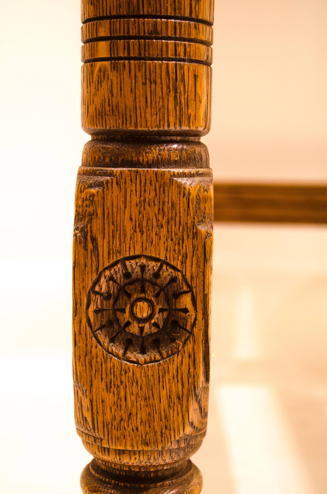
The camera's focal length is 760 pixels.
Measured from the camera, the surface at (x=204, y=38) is 28.4 centimeters away.
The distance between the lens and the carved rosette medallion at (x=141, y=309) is 28.4 centimeters.
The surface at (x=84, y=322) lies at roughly 29.3 centimeters from the camera.
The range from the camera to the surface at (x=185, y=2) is 27.6 centimeters.
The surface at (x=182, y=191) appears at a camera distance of 27.9 centimeters.
